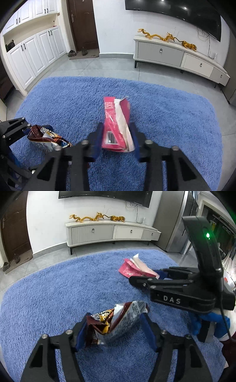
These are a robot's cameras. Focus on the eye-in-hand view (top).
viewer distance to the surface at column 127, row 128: 96 millimeters.
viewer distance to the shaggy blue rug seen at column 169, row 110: 139 millimeters.
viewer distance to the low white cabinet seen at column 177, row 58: 857 millimeters.
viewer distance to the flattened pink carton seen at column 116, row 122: 103 millimeters.
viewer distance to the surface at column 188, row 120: 121 millimeters.
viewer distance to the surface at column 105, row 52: 1350 millimeters.
